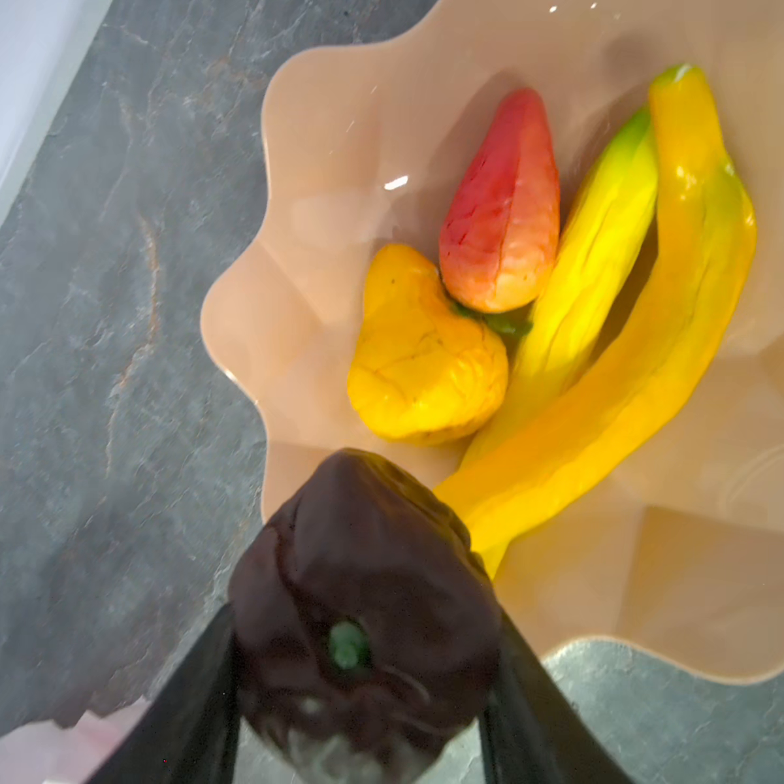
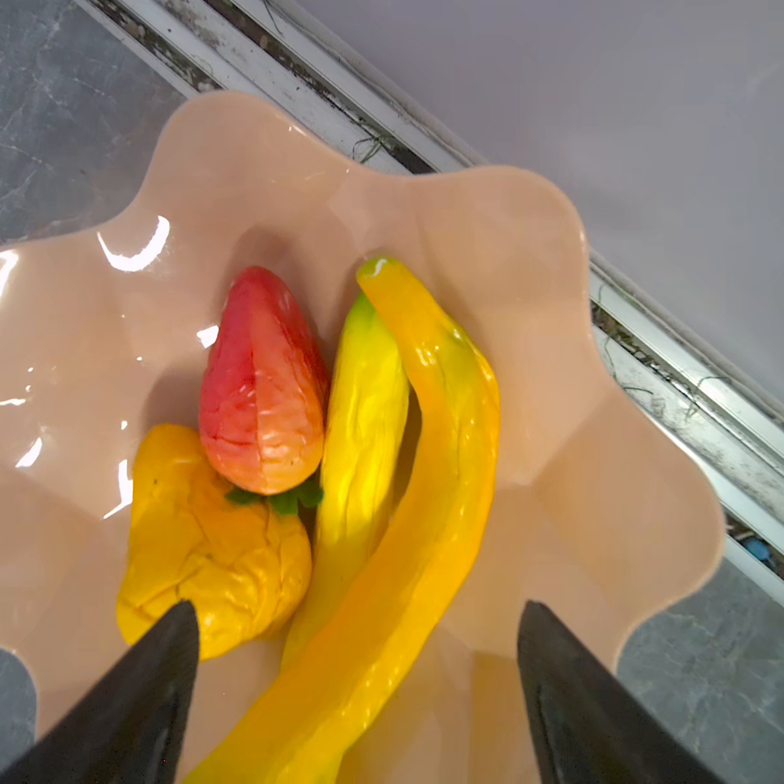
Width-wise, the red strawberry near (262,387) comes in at 4.3 cm.
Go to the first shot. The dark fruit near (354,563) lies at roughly 7.9 cm from the camera.
